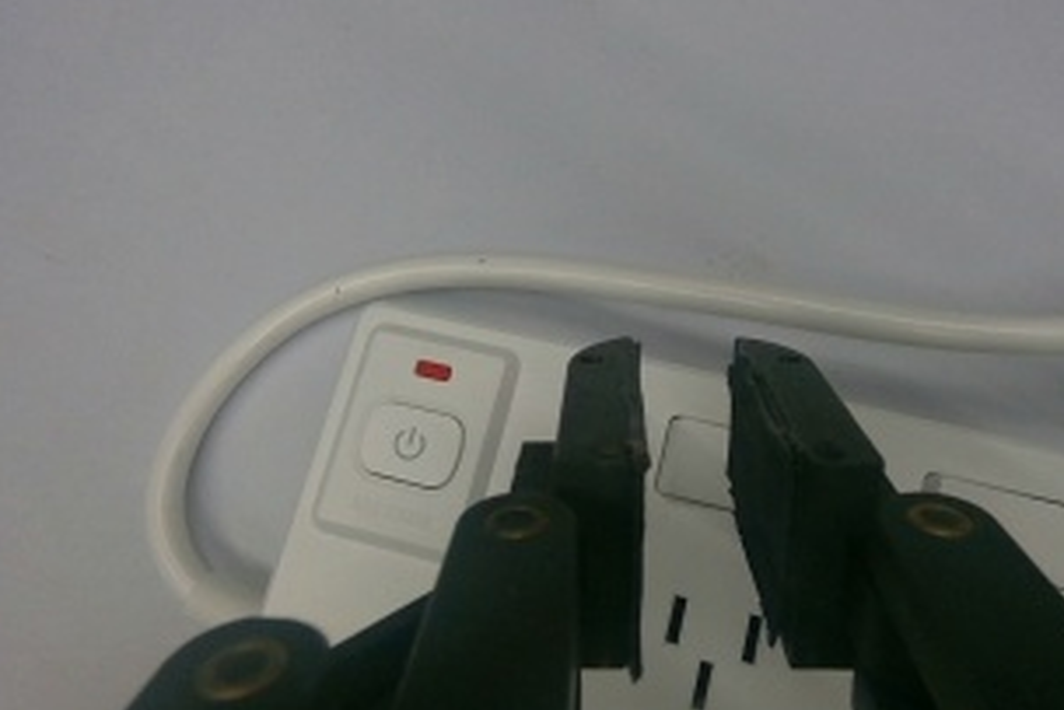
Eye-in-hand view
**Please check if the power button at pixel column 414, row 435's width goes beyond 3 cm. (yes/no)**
no

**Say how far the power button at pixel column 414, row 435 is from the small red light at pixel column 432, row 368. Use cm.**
approx. 1.2 cm

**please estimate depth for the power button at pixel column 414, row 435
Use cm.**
approx. 13.4 cm

